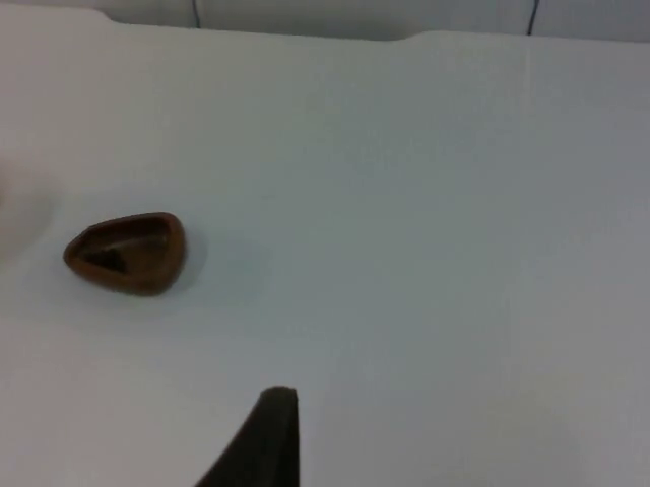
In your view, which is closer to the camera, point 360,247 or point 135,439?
point 135,439

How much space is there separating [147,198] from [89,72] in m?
0.228

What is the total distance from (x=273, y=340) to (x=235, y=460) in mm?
370

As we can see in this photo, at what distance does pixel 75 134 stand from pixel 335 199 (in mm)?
280

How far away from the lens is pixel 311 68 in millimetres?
684

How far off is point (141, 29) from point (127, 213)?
0.313 meters

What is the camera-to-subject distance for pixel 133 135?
621 mm

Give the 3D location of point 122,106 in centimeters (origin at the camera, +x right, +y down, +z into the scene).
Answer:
(-21.1, -16.3, 65.4)

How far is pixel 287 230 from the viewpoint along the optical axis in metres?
0.528

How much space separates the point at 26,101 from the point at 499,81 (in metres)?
0.500

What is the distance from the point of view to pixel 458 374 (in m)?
0.432

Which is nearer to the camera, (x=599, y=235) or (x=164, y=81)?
(x=599, y=235)

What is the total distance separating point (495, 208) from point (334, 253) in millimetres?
145

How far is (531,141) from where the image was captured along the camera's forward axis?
0.587 meters

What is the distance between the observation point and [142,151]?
0.604 meters

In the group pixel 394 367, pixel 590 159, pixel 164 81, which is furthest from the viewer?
pixel 164 81

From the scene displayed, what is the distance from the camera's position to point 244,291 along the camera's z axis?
0.488 metres

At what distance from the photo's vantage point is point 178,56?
2.333 ft

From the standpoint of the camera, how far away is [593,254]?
49.6cm

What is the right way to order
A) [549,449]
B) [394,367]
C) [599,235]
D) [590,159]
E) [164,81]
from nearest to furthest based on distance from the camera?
1. [549,449]
2. [394,367]
3. [599,235]
4. [590,159]
5. [164,81]

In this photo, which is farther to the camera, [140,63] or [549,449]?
[140,63]

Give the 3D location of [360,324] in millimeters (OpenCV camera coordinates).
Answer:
(27, 47, 463)

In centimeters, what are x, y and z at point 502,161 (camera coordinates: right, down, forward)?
(16.4, -9.2, 57.1)
